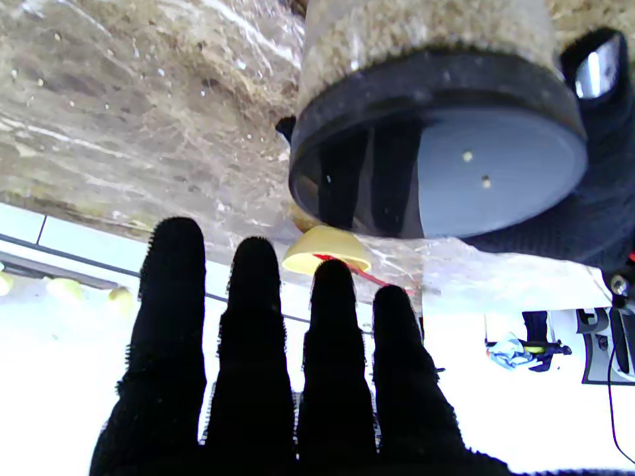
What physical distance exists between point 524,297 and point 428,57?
2.304ft

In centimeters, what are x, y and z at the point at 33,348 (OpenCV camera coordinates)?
(-36.0, 14.1, 47.6)

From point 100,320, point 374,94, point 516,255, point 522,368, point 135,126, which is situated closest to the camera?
point 374,94

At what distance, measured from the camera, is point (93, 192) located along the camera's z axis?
14.35 inches

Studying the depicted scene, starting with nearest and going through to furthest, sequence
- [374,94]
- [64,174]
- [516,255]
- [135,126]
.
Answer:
[374,94] → [135,126] → [64,174] → [516,255]

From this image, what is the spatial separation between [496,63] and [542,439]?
96.48 inches

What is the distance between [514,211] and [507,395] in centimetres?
232.2

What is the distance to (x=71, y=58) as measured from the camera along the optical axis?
0.198 m

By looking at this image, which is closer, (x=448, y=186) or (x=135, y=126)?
(x=448, y=186)

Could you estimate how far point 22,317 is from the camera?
1.563ft

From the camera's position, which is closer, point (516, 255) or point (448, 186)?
point (448, 186)

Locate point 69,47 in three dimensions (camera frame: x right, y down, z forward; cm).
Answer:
(-12.7, -9.8, 19.1)

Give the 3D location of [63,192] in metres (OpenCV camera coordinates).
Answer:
(-0.252, -0.046, 0.372)

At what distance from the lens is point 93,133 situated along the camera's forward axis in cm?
26.7

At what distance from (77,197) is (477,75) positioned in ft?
1.358

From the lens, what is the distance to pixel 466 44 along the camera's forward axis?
8.1 cm

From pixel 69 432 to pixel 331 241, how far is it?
0.423 meters

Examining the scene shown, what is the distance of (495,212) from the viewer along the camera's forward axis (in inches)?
4.45

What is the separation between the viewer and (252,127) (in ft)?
0.793

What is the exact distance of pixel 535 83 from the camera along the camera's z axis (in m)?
0.080

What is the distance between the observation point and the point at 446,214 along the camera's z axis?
11.6cm

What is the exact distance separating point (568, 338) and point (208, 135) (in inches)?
99.22

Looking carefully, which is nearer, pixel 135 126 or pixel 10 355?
pixel 135 126
